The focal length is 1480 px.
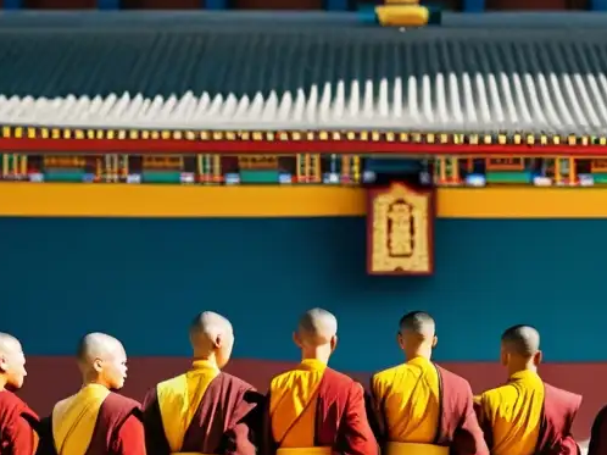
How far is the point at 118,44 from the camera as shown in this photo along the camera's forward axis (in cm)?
1636

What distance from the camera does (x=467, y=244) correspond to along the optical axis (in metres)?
14.9

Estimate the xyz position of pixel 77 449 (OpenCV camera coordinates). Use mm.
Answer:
(-987, 972, 6562)

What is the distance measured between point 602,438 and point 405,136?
7856 mm

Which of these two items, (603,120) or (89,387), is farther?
(603,120)

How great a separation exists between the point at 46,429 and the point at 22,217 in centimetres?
877

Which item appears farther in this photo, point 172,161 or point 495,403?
point 172,161

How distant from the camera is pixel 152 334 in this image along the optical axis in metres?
15.1

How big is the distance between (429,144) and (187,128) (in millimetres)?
2328

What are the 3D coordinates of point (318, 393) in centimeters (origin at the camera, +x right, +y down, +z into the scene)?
(7, 74, 666)

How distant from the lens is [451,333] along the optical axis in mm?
14842

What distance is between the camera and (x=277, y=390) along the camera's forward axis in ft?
22.2

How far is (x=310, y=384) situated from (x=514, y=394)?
0.93 m

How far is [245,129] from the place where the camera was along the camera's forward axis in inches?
562

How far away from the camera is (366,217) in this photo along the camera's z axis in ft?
48.9

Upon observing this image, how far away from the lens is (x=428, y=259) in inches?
578

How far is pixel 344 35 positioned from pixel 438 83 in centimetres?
156

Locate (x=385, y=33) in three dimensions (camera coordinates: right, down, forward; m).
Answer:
(0.91, -2.13, 16.39)

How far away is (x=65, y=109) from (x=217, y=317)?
836cm

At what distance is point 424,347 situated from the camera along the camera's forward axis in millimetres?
6722

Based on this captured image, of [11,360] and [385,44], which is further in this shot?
[385,44]
